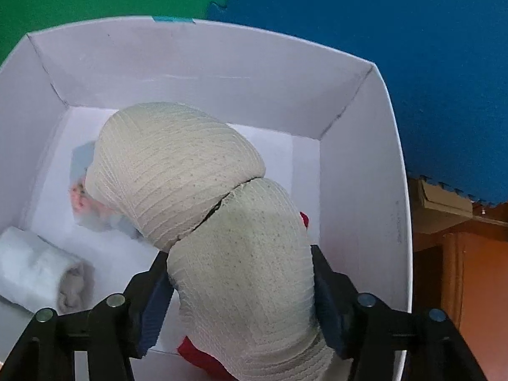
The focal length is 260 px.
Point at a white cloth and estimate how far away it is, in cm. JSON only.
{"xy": [166, 162], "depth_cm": 9.0}
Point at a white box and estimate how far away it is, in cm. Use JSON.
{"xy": [313, 107], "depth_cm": 21.9}
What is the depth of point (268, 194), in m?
0.094
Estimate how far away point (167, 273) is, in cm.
9.3
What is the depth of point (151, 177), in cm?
8.9
